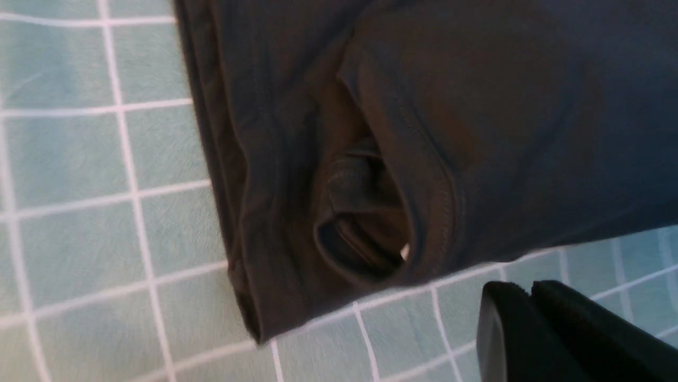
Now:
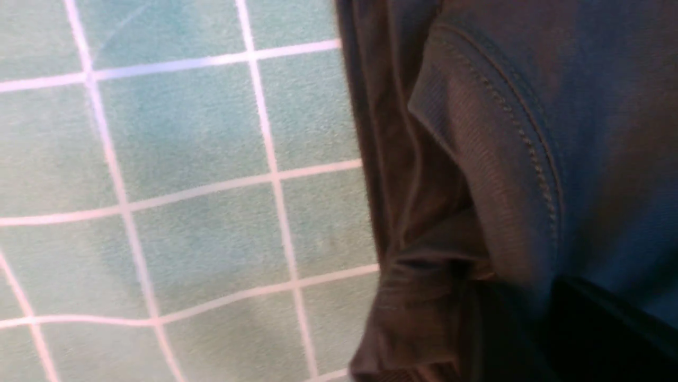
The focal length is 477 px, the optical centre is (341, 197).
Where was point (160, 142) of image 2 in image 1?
[44, 168]
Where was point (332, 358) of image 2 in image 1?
[182, 346]
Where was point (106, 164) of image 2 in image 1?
out of view
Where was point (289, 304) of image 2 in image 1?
[145, 299]
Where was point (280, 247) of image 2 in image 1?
[139, 250]
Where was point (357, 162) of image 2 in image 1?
[200, 182]
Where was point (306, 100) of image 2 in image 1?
[161, 139]
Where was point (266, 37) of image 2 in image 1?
[131, 96]
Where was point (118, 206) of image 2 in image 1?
[3, 217]
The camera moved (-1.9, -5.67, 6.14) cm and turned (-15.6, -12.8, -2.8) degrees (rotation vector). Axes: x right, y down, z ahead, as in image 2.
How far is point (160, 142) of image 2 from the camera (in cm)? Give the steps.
In image 1: (44, 168)
Lens distortion: small
Corrected for the turn = (44, 168) rotated by (15.6, 12.8, 2.8) degrees = (169, 30)
Parallax in y = 30 − 142 = -112 px
Pixels from centre = 30 − 197 = -167 px
Depth = (focal length × move down − pixels from centre × move ahead) ÷ parallax = (477 × (-5.67) − (-167) × 6.14) ÷ (-112) = (-2704.59 − (-1025.38)) ÷ (-112) = -1679.21 ÷ (-112) = 15.0 cm
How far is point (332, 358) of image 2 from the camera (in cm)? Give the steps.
In image 1: (182, 346)
Lens distortion: small
Corrected for the turn = (182, 346) rotated by (15.6, 12.8, 2.8) degrees = (295, 203)
Parallax in y = 203 − 358 = -155 px
Pixels from centre = 203 − 197 = 6 px
Depth = (focal length × move down − pixels from centre × move ahead) ÷ parallax = (477 × (-5.67) − 6 × 6.14) ÷ (-155) = (-2704.59 − 36.84) ÷ (-155) = -2741.43 ÷ (-155) = 17.7 cm
